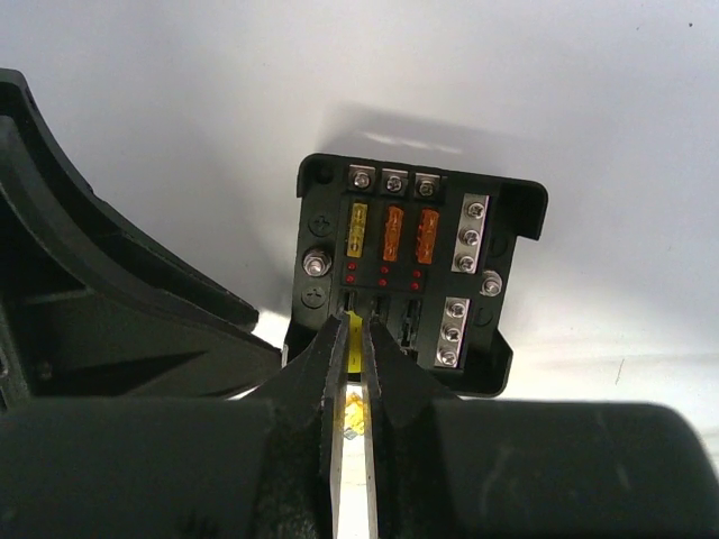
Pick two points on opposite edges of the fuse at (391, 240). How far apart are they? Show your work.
Real size ~ 1.9 cm
Opposite edges: (388, 261), (396, 207)
Size in the image = sqrt((396 - 388)**2 + (261 - 207)**2) = 55 px
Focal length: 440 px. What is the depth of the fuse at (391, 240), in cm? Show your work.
Distance from the camera = focal length * real size / size in the image = 440 * 1.9 / 55 = 15.2 cm
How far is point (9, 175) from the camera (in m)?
0.08
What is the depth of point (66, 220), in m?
0.10
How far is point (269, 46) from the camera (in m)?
0.17
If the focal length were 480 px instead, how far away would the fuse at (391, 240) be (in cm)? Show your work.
Distance from the camera = focal length * real size / size in the image = 480 * 1.9 / 55 = 16.6 cm
